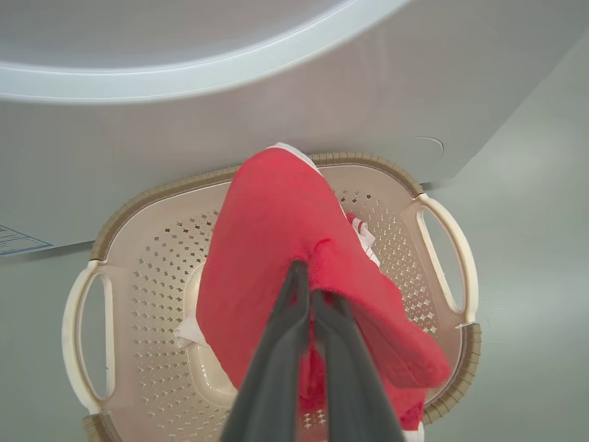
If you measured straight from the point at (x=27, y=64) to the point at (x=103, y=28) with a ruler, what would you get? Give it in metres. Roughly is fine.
about 0.05 metres

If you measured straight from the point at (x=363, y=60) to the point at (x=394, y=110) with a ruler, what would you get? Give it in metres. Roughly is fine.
about 0.06 metres

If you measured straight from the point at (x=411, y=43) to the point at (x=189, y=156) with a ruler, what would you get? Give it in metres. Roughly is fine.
about 0.17 metres

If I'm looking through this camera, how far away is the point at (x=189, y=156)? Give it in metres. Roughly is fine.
about 0.24 metres

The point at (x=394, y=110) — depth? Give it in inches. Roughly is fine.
about 9 inches

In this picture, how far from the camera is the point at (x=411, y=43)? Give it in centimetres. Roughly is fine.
about 16 centimetres

